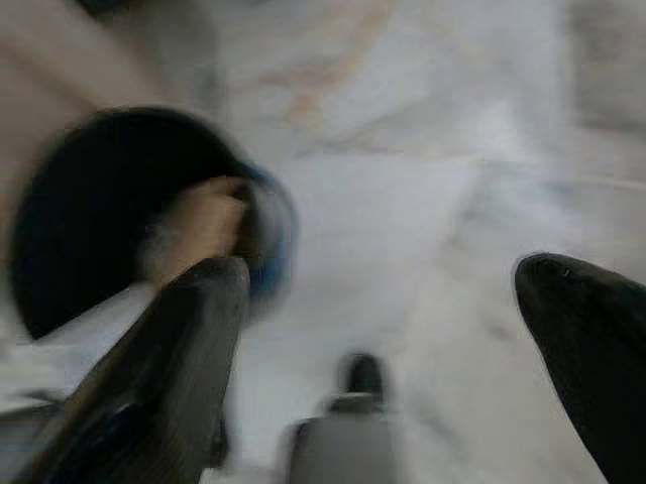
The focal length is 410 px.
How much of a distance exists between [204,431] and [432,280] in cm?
60.1

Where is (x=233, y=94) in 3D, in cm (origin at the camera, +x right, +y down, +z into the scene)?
(-17.8, -28.6, 82.5)

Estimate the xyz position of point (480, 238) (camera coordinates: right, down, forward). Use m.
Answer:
(0.248, 0.003, 0.640)

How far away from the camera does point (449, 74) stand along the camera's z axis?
2.215 ft

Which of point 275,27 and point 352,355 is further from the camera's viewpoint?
point 275,27

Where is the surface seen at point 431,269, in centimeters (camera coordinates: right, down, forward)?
(17.1, 5.2, 64.4)

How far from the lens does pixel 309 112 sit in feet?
2.423

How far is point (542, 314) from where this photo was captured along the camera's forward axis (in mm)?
90

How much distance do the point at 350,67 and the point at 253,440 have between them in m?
0.653

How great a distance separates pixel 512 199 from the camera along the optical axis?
25.21 inches

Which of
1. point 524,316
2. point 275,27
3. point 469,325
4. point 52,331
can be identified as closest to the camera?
point 524,316

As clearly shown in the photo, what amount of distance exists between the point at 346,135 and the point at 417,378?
0.408 metres

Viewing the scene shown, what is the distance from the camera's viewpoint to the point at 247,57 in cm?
82.9

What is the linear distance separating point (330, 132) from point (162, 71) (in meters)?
0.422

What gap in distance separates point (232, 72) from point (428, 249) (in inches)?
20.91

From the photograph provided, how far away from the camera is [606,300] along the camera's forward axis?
6.9cm

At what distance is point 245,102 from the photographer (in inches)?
31.91

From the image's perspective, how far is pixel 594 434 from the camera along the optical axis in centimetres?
7.5

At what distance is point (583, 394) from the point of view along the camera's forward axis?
0.078 m

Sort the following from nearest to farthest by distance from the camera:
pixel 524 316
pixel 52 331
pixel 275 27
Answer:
1. pixel 524 316
2. pixel 52 331
3. pixel 275 27

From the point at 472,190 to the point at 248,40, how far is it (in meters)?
0.539

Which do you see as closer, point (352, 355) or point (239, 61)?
point (352, 355)

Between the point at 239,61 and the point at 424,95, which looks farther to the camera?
the point at 239,61
